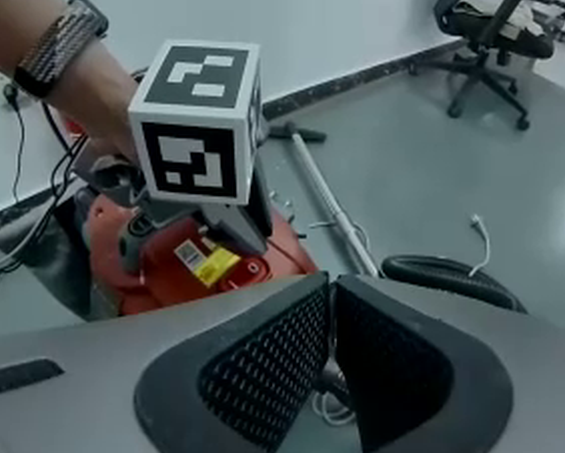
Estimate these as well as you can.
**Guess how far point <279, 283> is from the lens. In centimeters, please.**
11.2cm.

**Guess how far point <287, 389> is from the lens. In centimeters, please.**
10.8cm.

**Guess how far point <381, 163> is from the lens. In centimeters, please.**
100.5cm.

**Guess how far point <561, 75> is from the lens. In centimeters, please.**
229.3cm.

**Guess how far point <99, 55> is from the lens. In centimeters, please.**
17.3cm.

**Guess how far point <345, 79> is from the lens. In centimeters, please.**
117.1cm.

